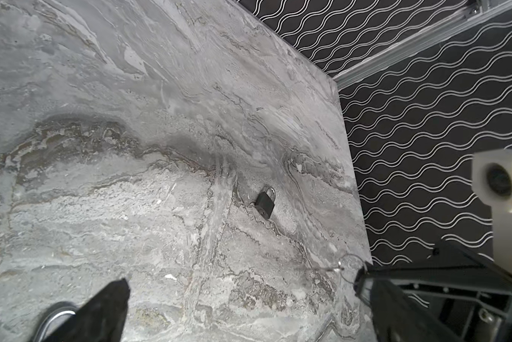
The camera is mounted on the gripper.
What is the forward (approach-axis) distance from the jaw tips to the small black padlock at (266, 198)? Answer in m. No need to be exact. 0.28
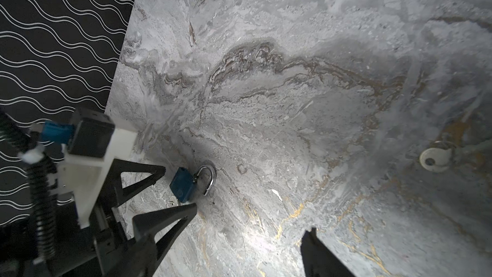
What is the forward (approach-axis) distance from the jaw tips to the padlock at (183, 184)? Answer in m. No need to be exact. 0.15
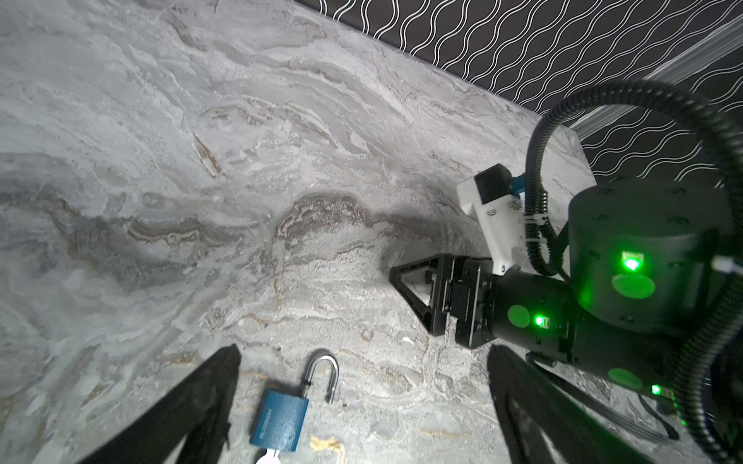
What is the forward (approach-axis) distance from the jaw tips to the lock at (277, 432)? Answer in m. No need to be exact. 0.05
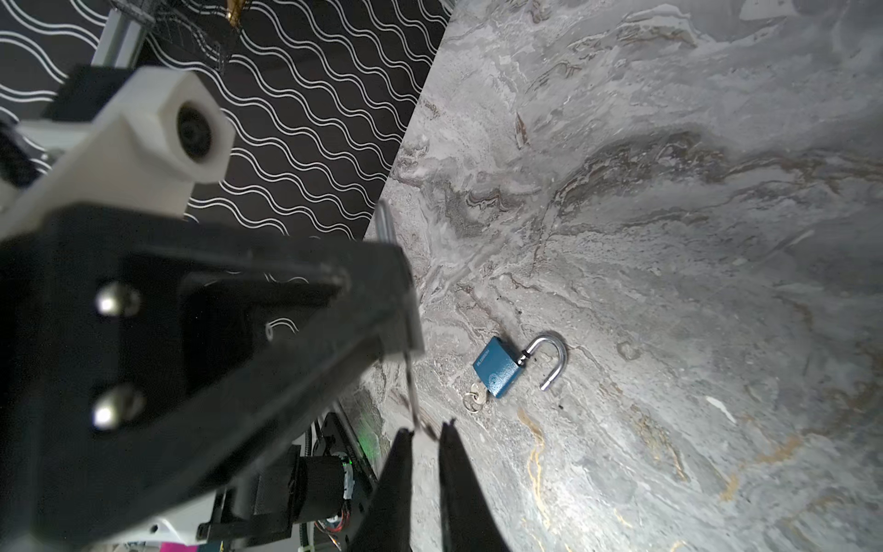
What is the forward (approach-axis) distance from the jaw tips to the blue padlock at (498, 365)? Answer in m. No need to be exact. 0.14
